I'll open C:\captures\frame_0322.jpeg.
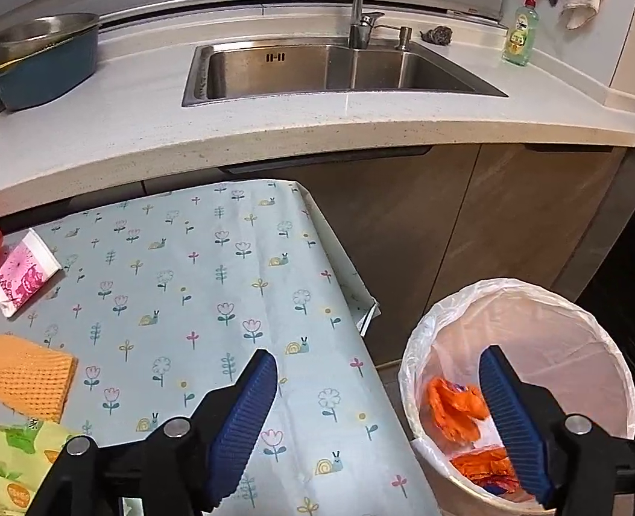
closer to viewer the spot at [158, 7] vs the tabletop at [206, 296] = the tabletop at [206, 296]
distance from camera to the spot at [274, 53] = 0.798 meters
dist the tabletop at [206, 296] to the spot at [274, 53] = 0.703 meters
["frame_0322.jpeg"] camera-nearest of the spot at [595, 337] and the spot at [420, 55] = the spot at [595, 337]
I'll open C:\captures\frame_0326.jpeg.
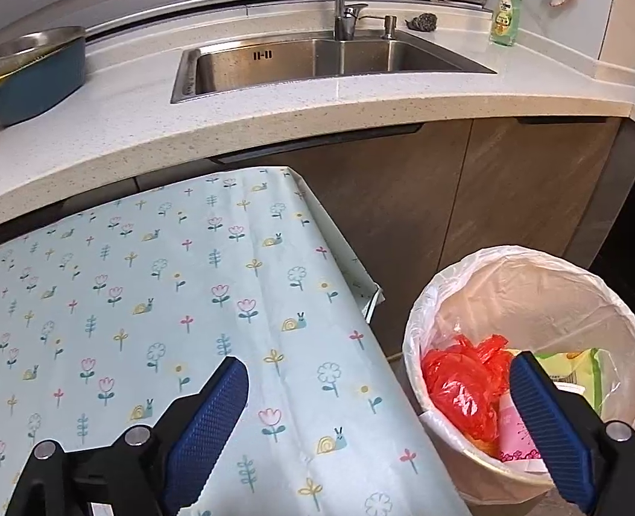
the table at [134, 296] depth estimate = 0.311 meters
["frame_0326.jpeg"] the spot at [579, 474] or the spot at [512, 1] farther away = the spot at [512, 1]
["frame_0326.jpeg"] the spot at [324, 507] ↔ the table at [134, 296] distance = 0.239 meters
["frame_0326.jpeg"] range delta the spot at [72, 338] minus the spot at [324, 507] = 0.095 meters
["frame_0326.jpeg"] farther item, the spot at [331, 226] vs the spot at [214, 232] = the spot at [331, 226]
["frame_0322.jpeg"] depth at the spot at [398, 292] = 0.764 meters
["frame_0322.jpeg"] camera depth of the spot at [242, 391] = 0.095 meters
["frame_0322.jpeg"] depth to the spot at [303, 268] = 0.352 meters
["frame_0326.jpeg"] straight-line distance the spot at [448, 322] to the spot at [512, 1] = 0.933 meters
